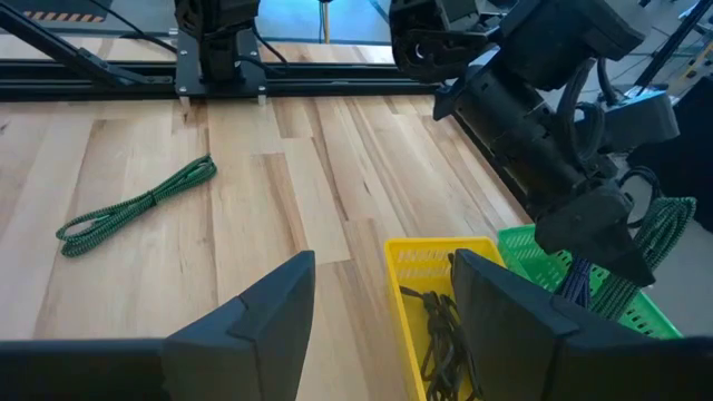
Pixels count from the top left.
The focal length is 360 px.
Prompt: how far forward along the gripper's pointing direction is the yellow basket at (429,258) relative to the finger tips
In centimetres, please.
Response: approx. 21.6 centimetres

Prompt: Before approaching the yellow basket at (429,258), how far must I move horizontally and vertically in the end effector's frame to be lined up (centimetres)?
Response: right 6.3 centimetres, down 12.0 centimetres

